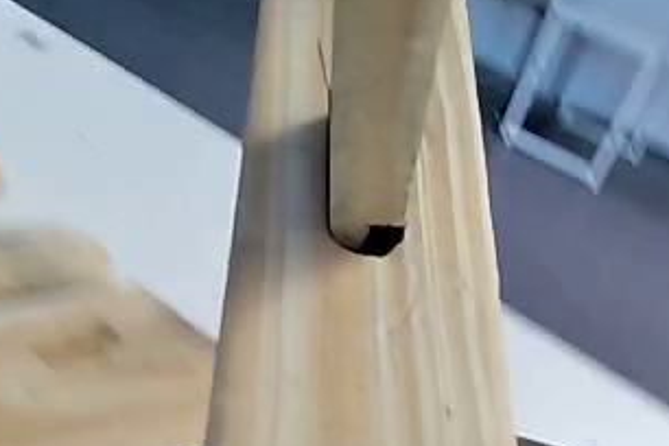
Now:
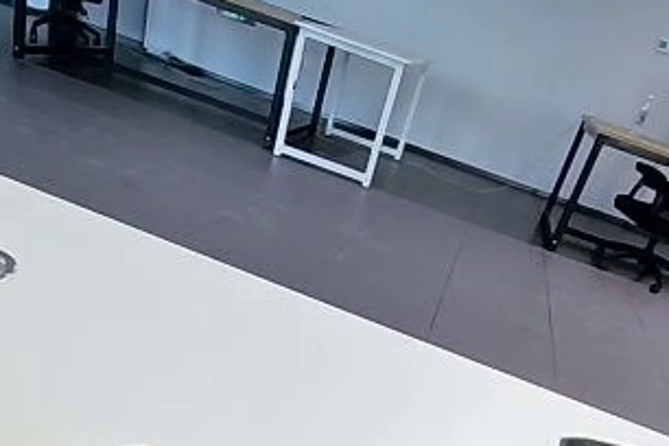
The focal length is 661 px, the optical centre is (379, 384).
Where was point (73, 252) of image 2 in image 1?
hidden
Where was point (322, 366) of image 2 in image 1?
[576, 425]
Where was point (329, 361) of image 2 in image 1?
[582, 422]
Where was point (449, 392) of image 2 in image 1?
out of view
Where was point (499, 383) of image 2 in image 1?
out of view
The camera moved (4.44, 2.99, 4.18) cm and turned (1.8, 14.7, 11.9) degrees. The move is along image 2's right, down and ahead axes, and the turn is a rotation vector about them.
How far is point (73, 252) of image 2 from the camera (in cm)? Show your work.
Match in image 1: hidden, so can't triangulate
Depth by eye ≈ 35.4 cm
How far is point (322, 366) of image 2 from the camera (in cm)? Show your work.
Match in image 1: (576, 425)
Lens distortion: small
Without the rotation = (576, 425) rotated by (-1.8, -14.7, -11.9) degrees = (408, 421)
Shift in x = 408 - 322 = 86 px
Pixels from centre = 408 - 379 = 29 px
Depth = (focal length · move right - pixels from centre · move ahead) / shift = (661 · 4.44 - 29 · 4.18) / 86 = (2934.84 - 121.22) / 86 = 2813.62 / 86 = 32.7 cm
